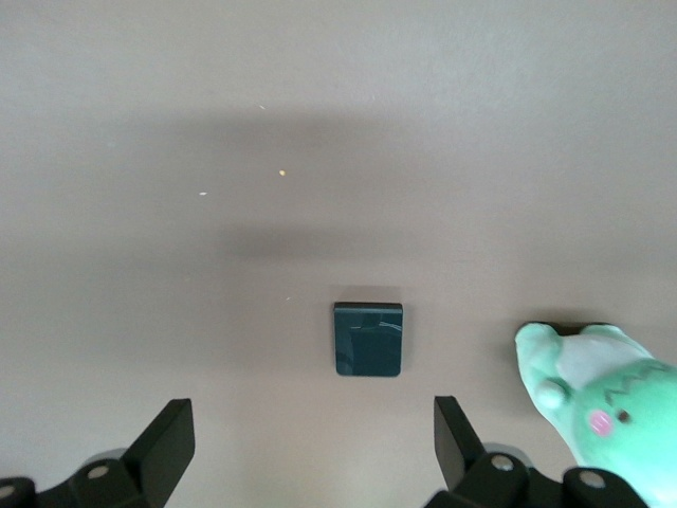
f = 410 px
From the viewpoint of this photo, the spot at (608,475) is 0.09m away.
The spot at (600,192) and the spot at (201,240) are 0.38m apart.
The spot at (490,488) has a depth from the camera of 0.09m.
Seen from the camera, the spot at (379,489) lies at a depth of 0.52m.
